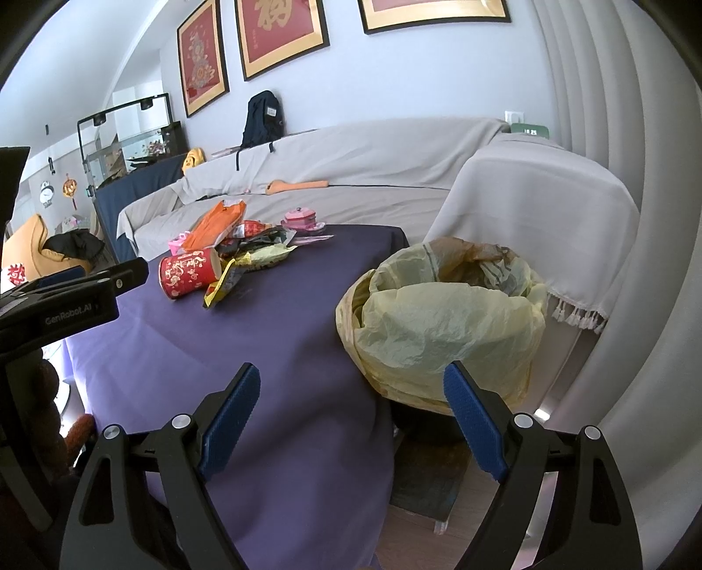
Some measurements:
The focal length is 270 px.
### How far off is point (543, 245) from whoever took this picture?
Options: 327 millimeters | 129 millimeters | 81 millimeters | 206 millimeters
327 millimeters

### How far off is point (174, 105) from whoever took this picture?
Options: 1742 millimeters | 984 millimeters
1742 millimeters

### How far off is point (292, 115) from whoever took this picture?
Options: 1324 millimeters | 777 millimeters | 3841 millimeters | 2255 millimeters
1324 millimeters

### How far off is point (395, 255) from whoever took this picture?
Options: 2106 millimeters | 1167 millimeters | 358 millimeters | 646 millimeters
358 millimeters

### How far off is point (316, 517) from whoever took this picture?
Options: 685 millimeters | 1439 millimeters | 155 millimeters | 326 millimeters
155 millimeters

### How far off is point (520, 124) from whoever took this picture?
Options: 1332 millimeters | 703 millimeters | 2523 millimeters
703 millimeters

